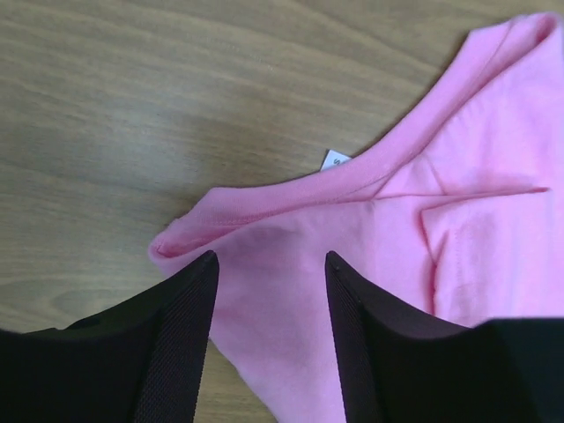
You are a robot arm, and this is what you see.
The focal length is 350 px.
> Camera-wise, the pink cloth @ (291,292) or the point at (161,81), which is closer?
point at (161,81)
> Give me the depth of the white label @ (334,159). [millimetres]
172
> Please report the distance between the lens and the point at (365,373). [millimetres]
80
